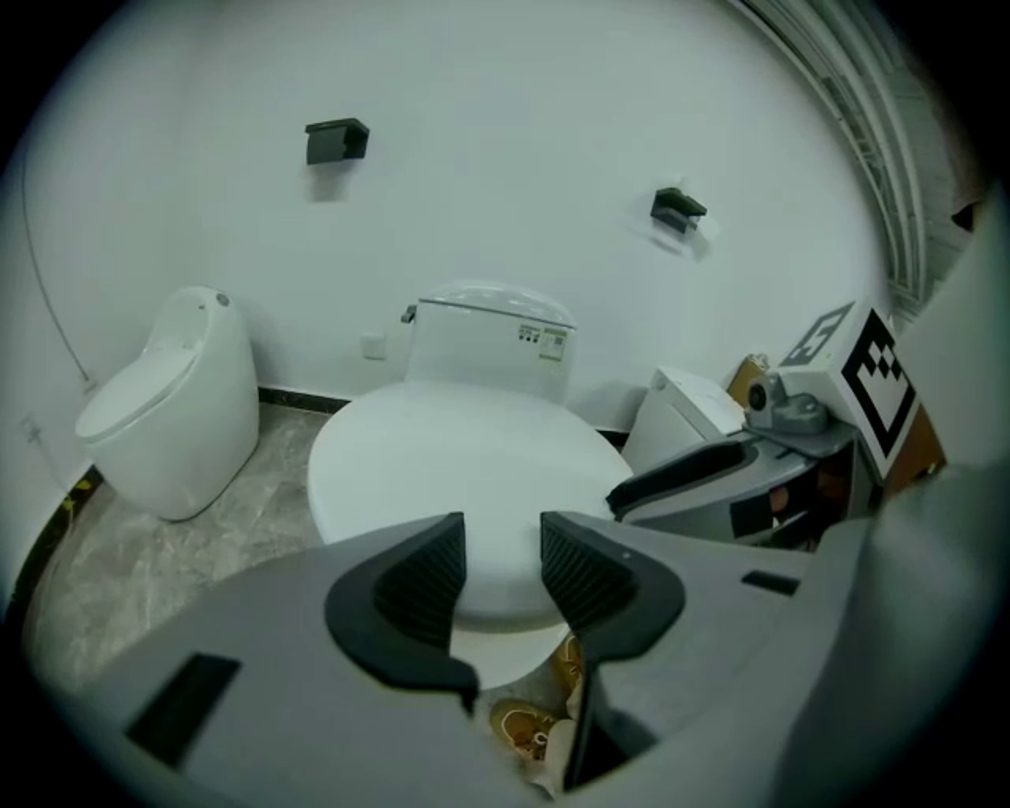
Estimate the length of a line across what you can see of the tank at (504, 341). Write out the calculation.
True span ≈ 36.6 cm
Opposite edges: (413, 327), (573, 352)
Span in pixels = √((573 - 413)² + (352 - 327)²) = 162 px
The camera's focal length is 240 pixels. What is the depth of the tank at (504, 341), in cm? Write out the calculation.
Distance = focal length · true span / span in pixels = 240 · 36.6 / 162 = 54.2 cm
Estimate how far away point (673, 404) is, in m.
0.725
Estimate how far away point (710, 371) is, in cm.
99.5
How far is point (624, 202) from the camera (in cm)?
61.7
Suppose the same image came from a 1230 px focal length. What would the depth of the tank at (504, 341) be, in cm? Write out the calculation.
Distance = focal length · true span / span in pixels = 1230 · 36.6 / 162 = 277.9 cm
